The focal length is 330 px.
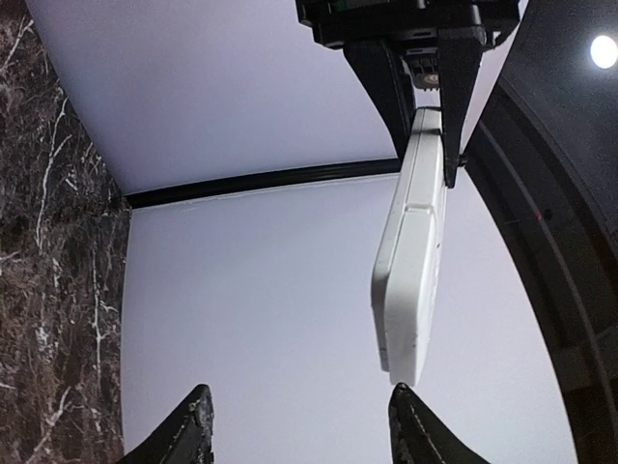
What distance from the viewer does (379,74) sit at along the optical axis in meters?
0.128

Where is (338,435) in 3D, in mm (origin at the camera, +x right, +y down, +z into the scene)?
(71, 375, 533)

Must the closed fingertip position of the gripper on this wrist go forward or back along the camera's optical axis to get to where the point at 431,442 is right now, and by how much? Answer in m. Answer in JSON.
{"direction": "back", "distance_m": 0.027}

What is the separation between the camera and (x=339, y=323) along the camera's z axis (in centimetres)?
65.3

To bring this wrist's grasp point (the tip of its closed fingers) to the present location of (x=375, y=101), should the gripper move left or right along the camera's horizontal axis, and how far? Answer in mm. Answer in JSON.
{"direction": "right", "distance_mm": 33}

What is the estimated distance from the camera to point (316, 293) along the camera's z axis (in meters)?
0.688

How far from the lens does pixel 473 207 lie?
0.797 metres

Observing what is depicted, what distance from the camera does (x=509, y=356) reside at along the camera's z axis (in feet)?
1.918

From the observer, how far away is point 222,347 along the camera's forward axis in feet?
2.036

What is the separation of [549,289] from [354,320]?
2419 mm

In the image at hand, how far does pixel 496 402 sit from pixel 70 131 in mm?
976

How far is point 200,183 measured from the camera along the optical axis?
815 millimetres

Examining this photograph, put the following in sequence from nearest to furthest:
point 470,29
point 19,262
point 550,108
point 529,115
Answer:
point 470,29
point 19,262
point 550,108
point 529,115

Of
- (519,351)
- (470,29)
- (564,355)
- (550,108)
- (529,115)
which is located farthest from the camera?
(529,115)

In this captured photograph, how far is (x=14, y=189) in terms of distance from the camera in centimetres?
32.6

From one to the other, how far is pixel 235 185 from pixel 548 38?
2779mm

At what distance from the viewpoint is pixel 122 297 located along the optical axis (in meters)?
0.631

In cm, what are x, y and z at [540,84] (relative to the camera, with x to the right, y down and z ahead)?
(197.2, -121.6, 203.4)

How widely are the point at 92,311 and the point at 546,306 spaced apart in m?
2.911

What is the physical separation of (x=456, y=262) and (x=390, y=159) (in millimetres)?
338

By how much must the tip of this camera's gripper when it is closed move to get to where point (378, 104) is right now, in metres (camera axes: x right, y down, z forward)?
(0.034, -0.109, 0.043)

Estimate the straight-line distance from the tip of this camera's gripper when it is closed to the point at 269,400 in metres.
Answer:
0.546

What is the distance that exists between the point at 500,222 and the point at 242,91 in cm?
283.3

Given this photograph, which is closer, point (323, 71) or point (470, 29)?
point (470, 29)

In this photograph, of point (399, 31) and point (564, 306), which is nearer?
point (399, 31)

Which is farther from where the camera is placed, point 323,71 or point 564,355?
point 564,355

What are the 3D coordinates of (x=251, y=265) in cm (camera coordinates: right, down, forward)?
(-10.7, 7.1, 72.1)
